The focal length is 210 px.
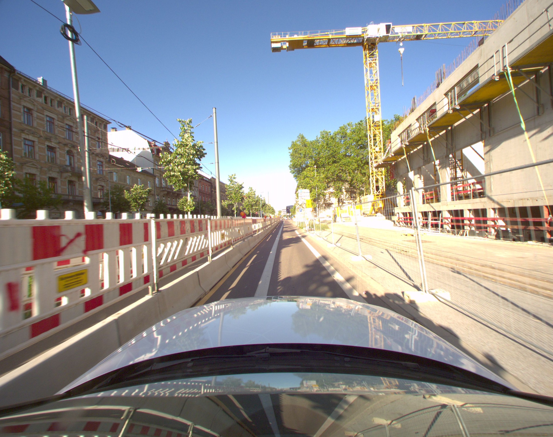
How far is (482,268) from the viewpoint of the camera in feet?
16.2

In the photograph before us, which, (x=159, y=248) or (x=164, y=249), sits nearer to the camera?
(x=159, y=248)

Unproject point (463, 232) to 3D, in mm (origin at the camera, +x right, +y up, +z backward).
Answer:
(11955, -1004, -13508)

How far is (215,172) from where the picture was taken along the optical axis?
15469 millimetres

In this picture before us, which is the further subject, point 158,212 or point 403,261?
point 158,212

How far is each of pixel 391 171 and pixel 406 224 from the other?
6.71 metres

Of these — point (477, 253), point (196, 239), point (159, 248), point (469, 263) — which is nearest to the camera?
point (159, 248)

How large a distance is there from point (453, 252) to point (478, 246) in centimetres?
174

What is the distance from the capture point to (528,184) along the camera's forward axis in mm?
10247

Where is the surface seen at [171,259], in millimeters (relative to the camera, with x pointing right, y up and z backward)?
(-1790, -681, -3391)

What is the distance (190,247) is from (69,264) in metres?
2.01

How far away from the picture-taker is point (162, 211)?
40.7m

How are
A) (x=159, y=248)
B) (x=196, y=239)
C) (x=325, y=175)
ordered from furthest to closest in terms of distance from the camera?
(x=325, y=175), (x=196, y=239), (x=159, y=248)

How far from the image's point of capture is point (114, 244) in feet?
7.52

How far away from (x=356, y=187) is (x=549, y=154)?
44.3 meters

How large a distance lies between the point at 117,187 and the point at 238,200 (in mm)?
22495

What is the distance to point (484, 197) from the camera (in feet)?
42.0

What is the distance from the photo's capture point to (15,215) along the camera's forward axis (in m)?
22.7

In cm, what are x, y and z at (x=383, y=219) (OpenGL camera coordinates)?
(1866, -31, -3735)

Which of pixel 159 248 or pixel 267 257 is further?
pixel 267 257

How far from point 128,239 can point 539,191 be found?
15783 millimetres

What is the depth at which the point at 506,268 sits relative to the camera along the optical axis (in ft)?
15.6

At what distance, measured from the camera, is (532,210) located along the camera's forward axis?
1206 centimetres
